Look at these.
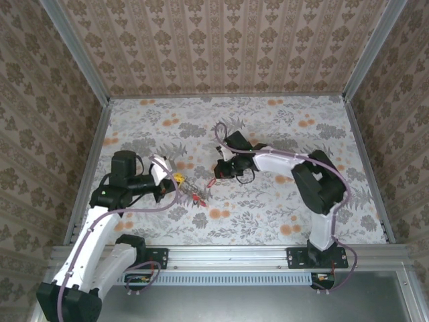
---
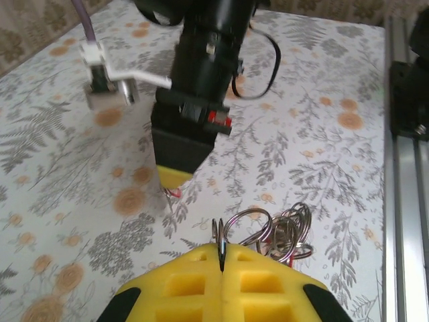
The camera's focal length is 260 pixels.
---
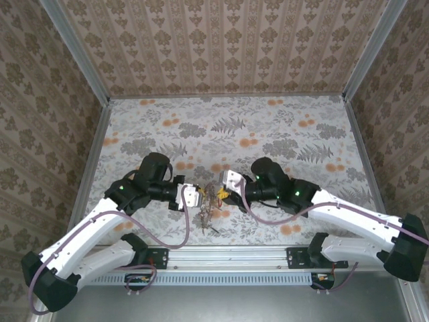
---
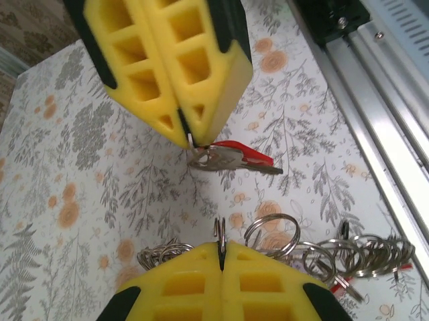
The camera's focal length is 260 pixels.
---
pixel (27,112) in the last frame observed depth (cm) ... 62.2
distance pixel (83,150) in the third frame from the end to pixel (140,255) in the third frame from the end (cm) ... 19.7
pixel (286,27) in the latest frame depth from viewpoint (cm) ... 39.3
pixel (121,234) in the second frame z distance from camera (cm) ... 31.4
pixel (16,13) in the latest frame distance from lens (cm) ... 64.3
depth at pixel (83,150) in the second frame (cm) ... 39.6
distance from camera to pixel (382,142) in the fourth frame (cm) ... 27.6
